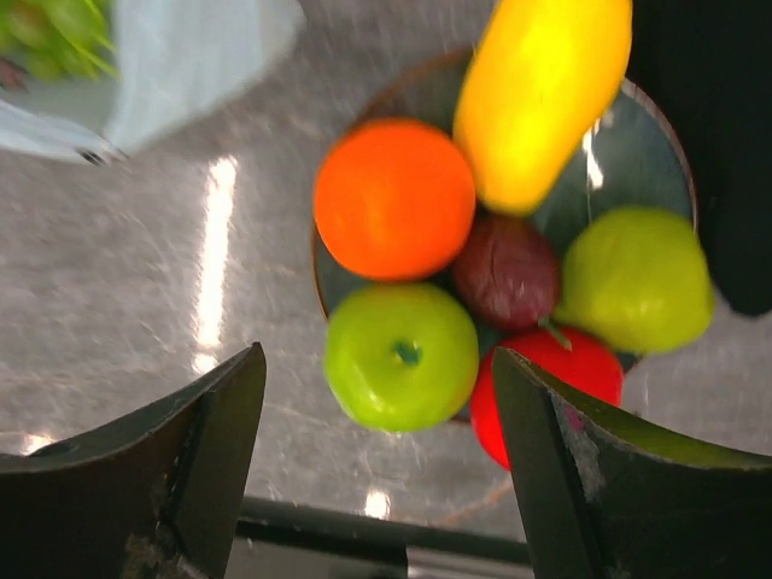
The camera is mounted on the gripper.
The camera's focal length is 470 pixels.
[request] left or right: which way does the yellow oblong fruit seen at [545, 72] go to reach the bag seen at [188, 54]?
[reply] Left
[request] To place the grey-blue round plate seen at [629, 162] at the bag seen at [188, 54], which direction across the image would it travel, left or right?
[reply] Left
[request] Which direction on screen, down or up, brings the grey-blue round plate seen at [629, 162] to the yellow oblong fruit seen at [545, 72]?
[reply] Up
